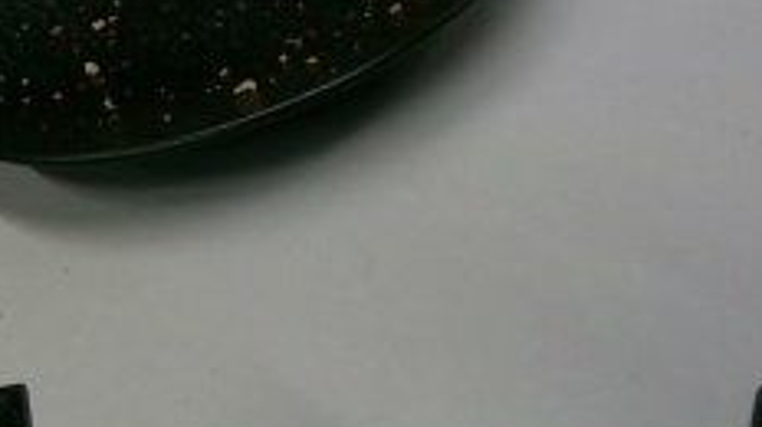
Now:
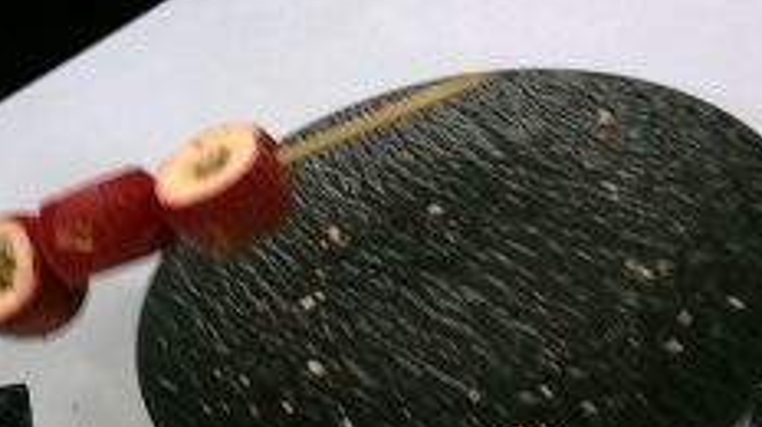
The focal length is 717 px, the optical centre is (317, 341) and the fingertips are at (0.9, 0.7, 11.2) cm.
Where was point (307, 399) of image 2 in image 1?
[77, 90]
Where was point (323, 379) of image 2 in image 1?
[96, 76]
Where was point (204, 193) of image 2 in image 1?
out of view
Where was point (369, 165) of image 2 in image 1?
out of view
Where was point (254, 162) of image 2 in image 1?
out of view
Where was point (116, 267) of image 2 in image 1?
out of view
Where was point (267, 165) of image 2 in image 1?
out of view
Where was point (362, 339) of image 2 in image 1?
[140, 47]
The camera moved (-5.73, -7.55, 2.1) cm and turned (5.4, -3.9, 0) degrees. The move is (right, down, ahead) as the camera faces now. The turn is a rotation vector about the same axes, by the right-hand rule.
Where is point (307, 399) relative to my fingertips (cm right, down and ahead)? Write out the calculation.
Same point in image 1: (77, 90)
Lens distortion: small
With the camera's turn undone = (77, 90) rotated by (-5.4, 3.9, 0) degrees = (136, 168)
Parallax in y = 168 − 399 = -231 px
Pixels from centre = 168 − 341 = -173 px
Depth = (focal length × move down − pixels from centre × move ahead) / parallax = (717 × (-7.55) − (-173) × 2.1) / (-231) = (-5413.35 − (-363.3)) / (-231) = -5050.05 / (-231) = 21.9 cm
Right of the camera = (x − centre x) × depth / focal length = (307 − 317) × 21.9 / 717 = -0.3 cm
Down from the camera = (y − centre y) × depth / focal length = (399 − 341) × 21.9 / 717 = 1.8 cm
Offset = (right, down, depth) − fingertips = (-0.3, 1.8, 21.9) − (0.9, 0.7, 11.2) = (-1.2, 1.1, 10.7) cm
Would closing now pinch that exact spot? no
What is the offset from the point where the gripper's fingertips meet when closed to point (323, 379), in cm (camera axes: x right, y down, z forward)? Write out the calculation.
Same point in image 1: (96, 76)
Lens distortion: small
With the camera's turn undone = (96, 76) rotated by (-5.4, 3.9, 0) degrees = (154, 154)
Parallax in y = 154 − 379 = -225 px
Pixels from centre = 154 − 341 = -187 px
Depth = (focal length × move down − pixels from centre × move ahead) / parallax = (717 × (-7.55) − (-187) × 2.1) / (-225) = (-5413.35 − (-392.7)) / (-225) = -5020.65 / (-225) = 22.3 cm
Right of the camera = (x − centre x) × depth / focal length = (323 − 317) × 22.3 / 717 = 0.2 cm
Down from the camera = (y − centre y) × depth / focal length = (379 − 341) × 22.3 / 717 = 1.2 cm
Offset = (right, down, depth) − fingertips = (0.2, 1.2, 22.3) − (0.9, 0.7, 11.2) = (-0.7, 0.5, 11.1) cm
Would closing now pinch that exact spot? no
